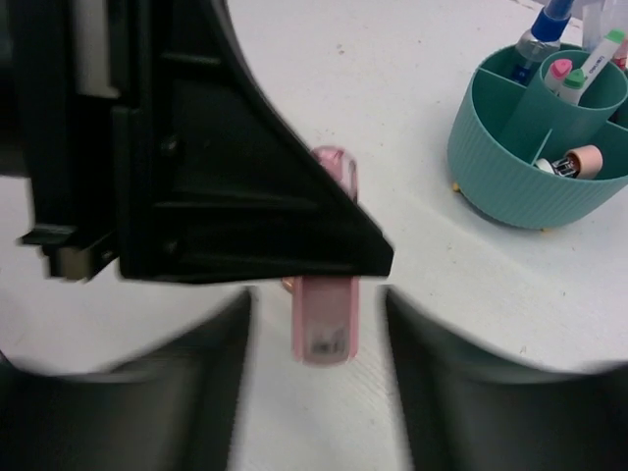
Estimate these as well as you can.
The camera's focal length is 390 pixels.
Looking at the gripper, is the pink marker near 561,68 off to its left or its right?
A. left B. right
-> B
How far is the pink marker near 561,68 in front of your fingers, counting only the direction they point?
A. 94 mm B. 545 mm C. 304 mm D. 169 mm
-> D
